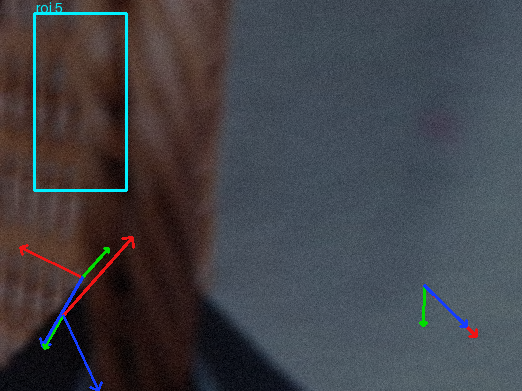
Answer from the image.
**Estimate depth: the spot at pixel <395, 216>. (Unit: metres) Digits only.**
0.318

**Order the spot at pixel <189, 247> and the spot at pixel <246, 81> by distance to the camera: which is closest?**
spot at pixel <189, 247>

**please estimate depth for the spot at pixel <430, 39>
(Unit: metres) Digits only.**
0.305

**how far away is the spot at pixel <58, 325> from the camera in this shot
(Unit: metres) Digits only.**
0.107

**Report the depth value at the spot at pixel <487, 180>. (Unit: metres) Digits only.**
0.316

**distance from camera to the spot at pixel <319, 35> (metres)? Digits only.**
0.302

